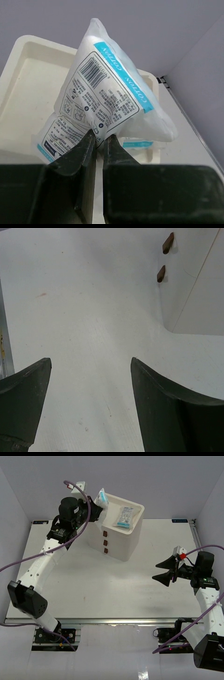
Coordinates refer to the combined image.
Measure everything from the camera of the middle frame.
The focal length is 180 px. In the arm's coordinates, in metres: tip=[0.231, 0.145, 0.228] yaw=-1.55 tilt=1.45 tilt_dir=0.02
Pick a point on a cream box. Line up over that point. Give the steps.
Cream box: pixel (200, 288)
Spot straight below the gripper: (101, 415)
Offset right in the picture ≈ 0.164 m
Offset up in the picture ≈ 0.161 m
Picture right, in the arm's axes = (cos(yaw), sin(yaw)) = (cos(-1.55), sin(-1.55)) = (0.021, -1.000)
Picture up, in the arm's axes = (-sin(yaw), cos(yaw)) = (1.000, 0.021)
Move = offset right × picture right + offset up × picture up = 0.164 × (0.021, -1.000) + 0.161 × (1.000, 0.021) = (0.164, -0.161) m
New position = tip + move = (0.231, 0.145) + (0.164, -0.161) = (0.395, -0.016) m
Distance to move = √(0.164² + (-0.161)²) = 0.230 m
Lined up already (within 0.02 m)? 0.230 ≥ 0.02, so no
